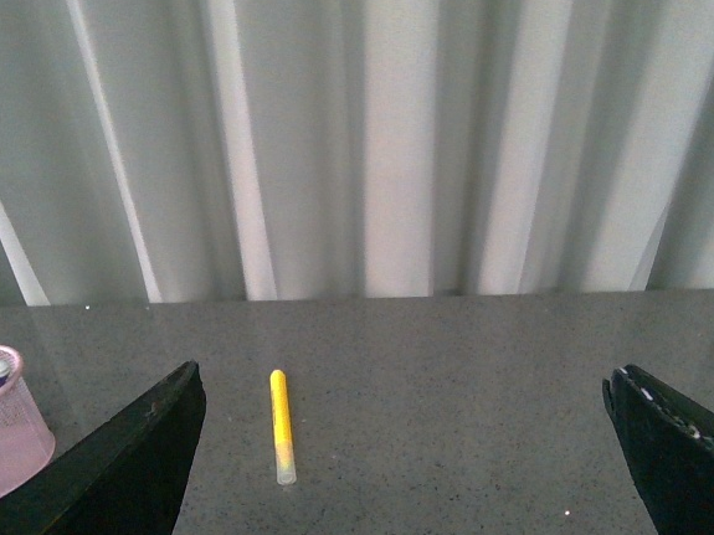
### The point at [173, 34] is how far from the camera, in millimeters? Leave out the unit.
535

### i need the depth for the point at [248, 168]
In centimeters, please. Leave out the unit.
57.3

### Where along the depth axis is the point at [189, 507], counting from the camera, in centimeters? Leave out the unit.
39.4

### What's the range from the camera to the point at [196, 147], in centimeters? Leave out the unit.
60.5

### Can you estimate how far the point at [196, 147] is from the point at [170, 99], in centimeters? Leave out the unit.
6.4

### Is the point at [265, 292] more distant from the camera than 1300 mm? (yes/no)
no

